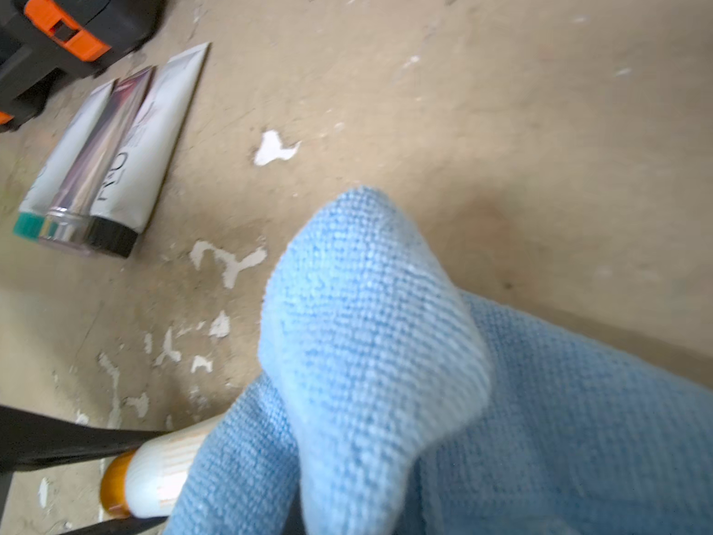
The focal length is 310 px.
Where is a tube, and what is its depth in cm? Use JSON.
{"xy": [132, 182], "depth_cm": 20.4}
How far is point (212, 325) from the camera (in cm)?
17.3
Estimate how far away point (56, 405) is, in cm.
23.5
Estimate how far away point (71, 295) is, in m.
0.258
